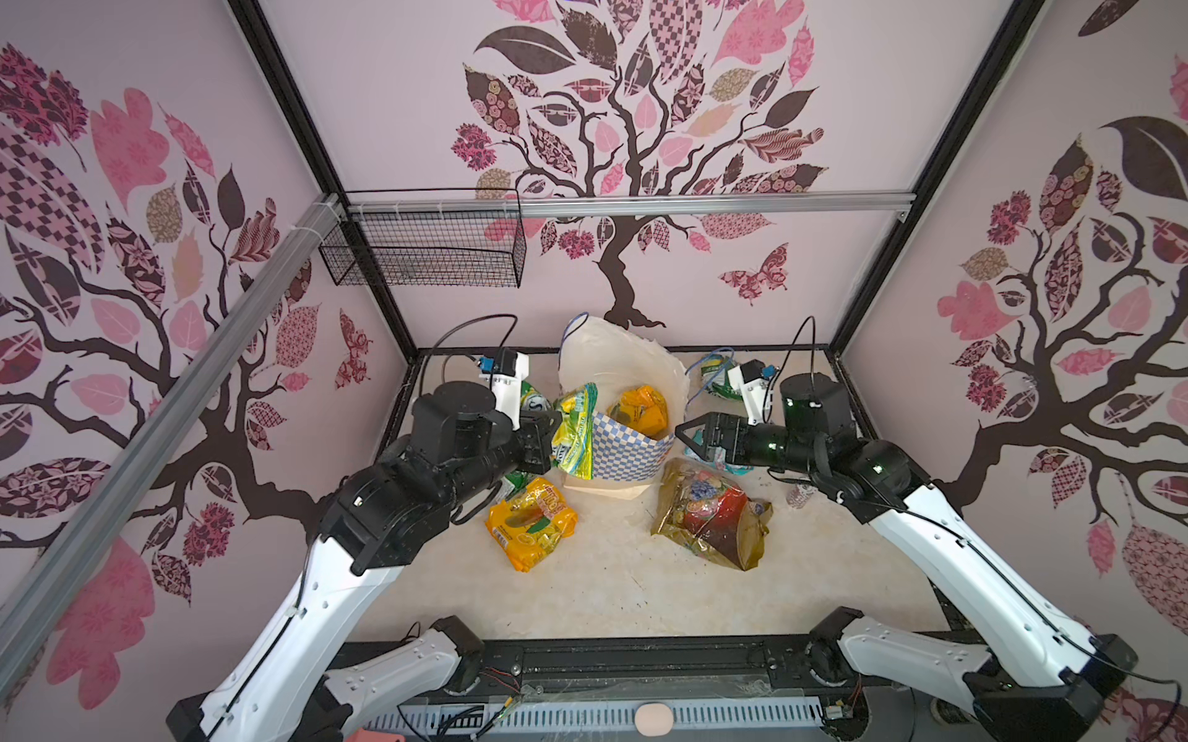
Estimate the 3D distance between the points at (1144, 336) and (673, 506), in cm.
69.0
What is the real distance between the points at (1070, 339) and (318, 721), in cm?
104.9
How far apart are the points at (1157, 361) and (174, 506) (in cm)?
126.0
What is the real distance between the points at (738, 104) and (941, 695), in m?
0.928
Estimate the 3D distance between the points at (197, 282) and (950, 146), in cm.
127.5
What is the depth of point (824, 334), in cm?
127.0
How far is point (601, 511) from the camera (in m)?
0.946
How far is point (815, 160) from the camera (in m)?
0.890
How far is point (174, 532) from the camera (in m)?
0.592
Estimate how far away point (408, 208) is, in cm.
92.0
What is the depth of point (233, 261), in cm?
68.6
